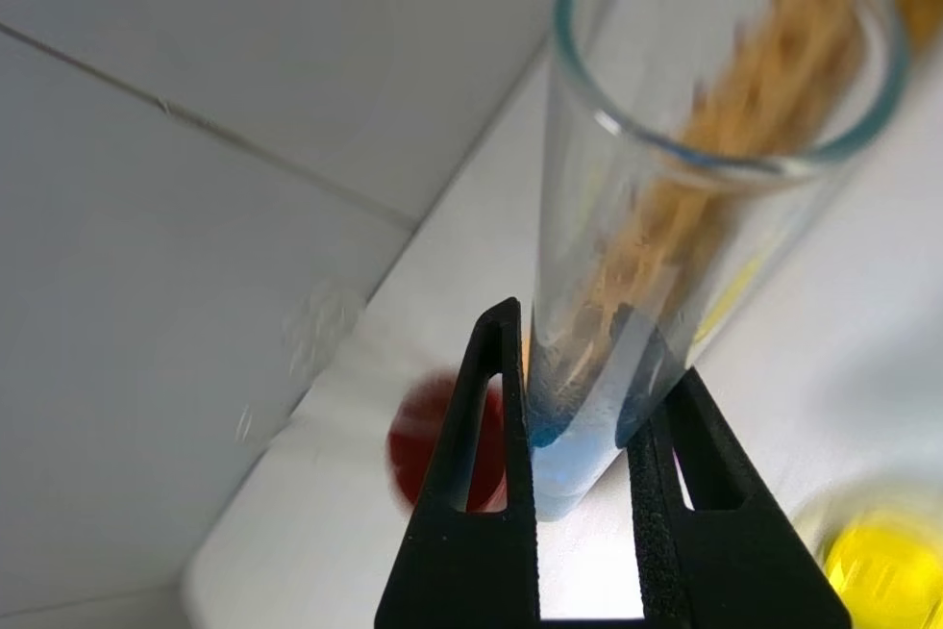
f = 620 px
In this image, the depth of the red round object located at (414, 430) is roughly 34cm.
